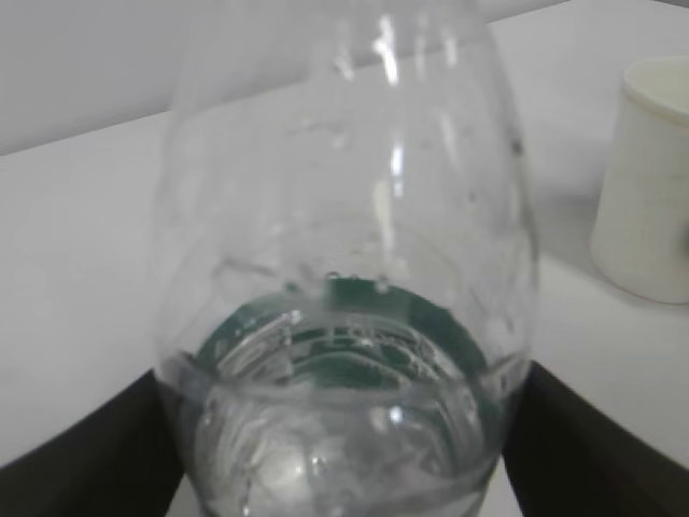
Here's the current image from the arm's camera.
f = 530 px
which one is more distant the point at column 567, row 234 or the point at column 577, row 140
The point at column 577, row 140
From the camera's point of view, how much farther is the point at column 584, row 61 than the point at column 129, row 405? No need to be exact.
42 cm
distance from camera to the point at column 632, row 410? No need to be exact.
21 cm
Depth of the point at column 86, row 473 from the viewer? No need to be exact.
7 cm
